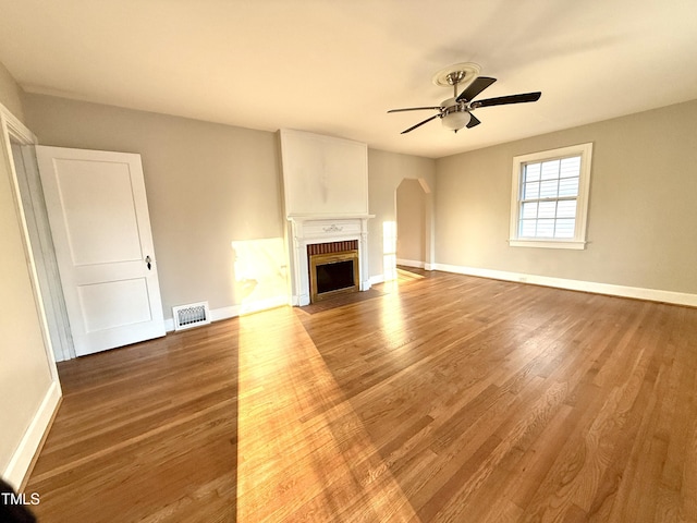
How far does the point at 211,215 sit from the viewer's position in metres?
3.57

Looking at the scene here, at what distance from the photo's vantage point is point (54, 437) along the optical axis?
5.76 feet

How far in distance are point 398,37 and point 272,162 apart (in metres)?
2.48

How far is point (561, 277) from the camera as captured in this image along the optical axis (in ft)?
15.3

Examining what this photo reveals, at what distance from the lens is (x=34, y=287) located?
80.6 inches

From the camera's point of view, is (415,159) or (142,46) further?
(415,159)

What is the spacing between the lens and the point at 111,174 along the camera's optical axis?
283cm

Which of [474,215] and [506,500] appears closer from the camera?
[506,500]

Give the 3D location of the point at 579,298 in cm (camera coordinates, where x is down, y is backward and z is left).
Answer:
(55, -414, -349)

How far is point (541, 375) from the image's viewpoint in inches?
87.5

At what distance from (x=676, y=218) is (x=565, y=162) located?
5.15 ft

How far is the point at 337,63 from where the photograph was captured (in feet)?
7.69

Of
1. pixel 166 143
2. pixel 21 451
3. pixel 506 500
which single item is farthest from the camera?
pixel 166 143

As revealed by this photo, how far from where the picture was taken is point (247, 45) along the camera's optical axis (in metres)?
2.07

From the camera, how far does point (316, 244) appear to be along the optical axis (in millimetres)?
4375

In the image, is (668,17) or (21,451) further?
(668,17)

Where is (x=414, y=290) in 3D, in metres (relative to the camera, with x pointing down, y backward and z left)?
(0.51, -4.89, -1.17)

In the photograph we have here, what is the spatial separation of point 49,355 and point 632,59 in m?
5.39

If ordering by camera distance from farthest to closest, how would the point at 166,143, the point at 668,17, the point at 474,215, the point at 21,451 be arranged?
the point at 474,215
the point at 166,143
the point at 668,17
the point at 21,451

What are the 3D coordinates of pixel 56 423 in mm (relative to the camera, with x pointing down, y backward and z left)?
(1109, -1885, 2006)

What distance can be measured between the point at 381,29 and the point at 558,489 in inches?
114

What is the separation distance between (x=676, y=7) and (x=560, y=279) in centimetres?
378

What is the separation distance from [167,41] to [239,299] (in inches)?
112
